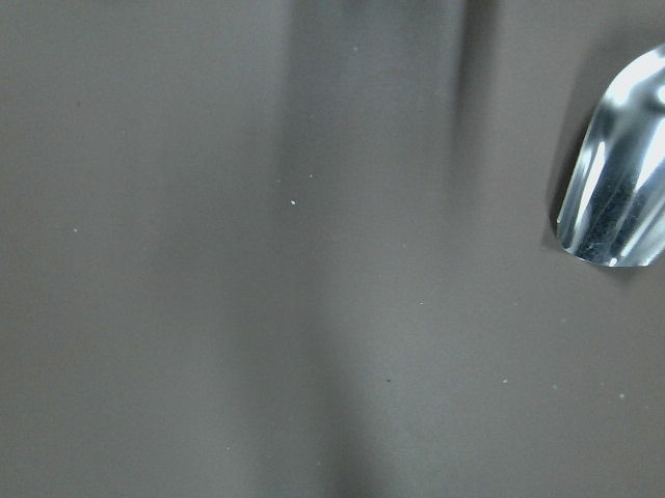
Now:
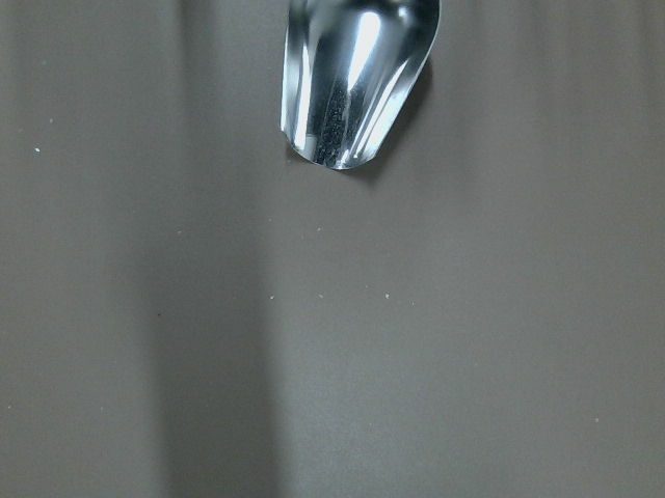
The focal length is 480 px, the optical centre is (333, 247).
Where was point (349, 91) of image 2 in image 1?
[635, 192]
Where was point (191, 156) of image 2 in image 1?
[445, 229]
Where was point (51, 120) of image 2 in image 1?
[310, 175]
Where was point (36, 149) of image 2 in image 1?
[292, 202]
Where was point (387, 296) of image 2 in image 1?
[622, 396]
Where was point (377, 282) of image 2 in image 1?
[615, 381]
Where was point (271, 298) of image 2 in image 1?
[504, 381]
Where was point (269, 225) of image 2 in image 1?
[513, 309]
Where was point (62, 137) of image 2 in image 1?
[319, 193]
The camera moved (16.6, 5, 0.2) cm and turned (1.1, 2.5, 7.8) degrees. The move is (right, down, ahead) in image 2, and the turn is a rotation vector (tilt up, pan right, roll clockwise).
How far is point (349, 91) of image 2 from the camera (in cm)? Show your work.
Match in image 1: (635, 192)
Lens distortion: small
With the camera's turn undone = (635, 192) rotated by (-1.1, -2.5, -7.8) degrees = (597, 165)
Shift in x = 597 - 349 = 248 px
Pixels from centre = 597 - 333 = 264 px
Depth = (focal length * move right - pixels from centre * move ahead) / shift = (480 * 16.6 - 264 * 0.2) / 248 = (7968 - 52.8) / 248 = 7915.2 / 248 = 31.9 cm
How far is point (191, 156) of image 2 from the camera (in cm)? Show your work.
Match in image 1: (445, 229)
Lens distortion: small
With the camera's turn undone = (445, 229) rotated by (-1.1, -2.5, -7.8) degrees = (420, 225)
Shift in x = 420 - 191 = 229 px
Pixels from centre = 420 - 333 = 87 px
Depth = (focal length * move right - pixels from centre * move ahead) / shift = (480 * 16.6 - 87 * 0.2) / 229 = (7968 - 17.4) / 229 = 7950.6 / 229 = 34.7 cm
